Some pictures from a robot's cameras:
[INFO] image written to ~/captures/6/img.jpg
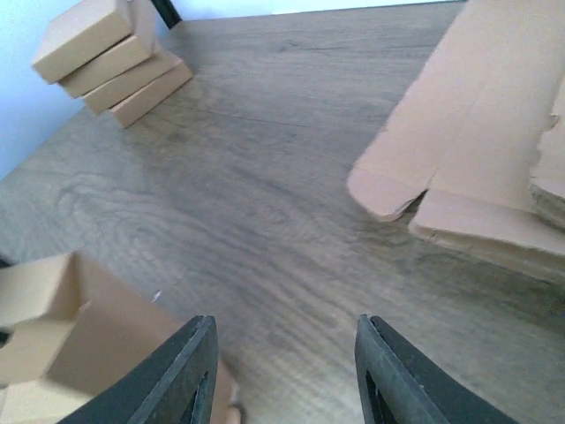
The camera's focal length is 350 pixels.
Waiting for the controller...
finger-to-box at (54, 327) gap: 0.105 meters
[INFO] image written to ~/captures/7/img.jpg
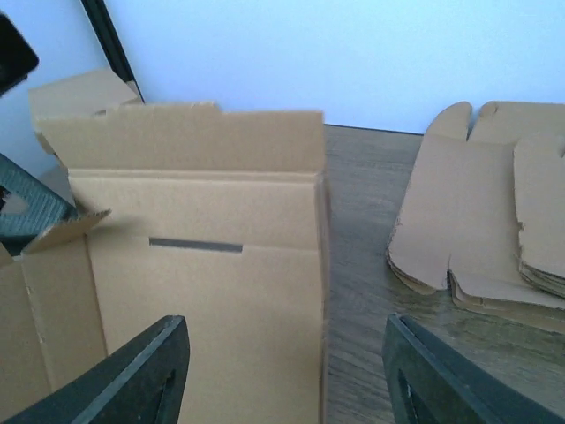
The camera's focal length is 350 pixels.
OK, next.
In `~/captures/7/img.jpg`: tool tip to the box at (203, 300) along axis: 0.068 meters
